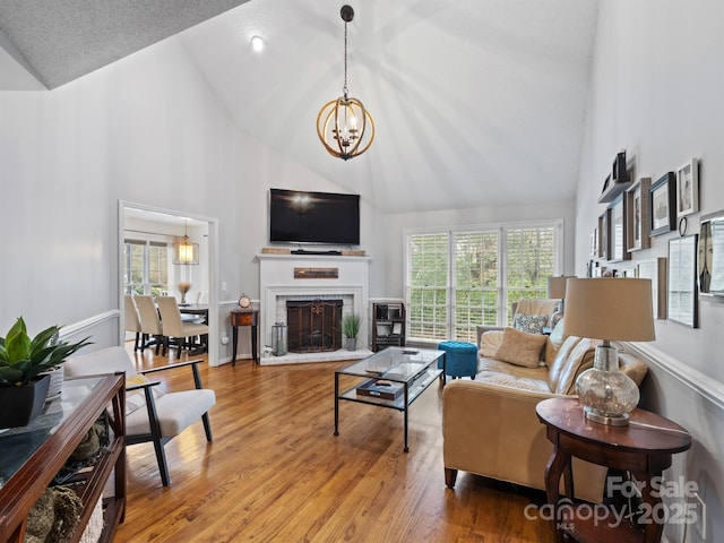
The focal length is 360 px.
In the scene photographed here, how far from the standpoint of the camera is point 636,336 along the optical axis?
1.50 meters

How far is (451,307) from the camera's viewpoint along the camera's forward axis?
5895 mm

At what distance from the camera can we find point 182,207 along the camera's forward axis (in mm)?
4523

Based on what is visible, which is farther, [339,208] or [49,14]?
[339,208]

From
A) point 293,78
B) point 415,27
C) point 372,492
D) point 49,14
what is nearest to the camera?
point 49,14

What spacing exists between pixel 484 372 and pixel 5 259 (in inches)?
135

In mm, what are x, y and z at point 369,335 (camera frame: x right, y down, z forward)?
(122, 1057, 5984)

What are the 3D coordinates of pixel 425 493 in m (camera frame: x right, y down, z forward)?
(0.38, 1.33, 2.16)

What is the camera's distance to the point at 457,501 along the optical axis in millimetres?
2090

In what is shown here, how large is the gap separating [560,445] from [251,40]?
4.84m

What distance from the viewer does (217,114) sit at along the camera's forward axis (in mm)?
5078

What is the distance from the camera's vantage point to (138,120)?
12.6 ft

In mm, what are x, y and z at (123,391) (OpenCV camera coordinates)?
(-1293, 654, 1965)

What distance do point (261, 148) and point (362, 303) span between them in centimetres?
286

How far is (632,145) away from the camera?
2.37 meters

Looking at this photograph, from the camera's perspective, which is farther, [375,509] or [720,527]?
[375,509]

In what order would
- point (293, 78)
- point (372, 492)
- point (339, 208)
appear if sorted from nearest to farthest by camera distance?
point (372, 492) < point (293, 78) < point (339, 208)

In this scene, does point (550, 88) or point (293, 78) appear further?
point (293, 78)

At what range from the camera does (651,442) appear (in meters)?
1.39

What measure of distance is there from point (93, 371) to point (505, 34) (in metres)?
4.27

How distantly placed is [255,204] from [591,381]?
4923mm

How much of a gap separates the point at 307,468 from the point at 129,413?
121 centimetres

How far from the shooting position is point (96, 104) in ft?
10.4
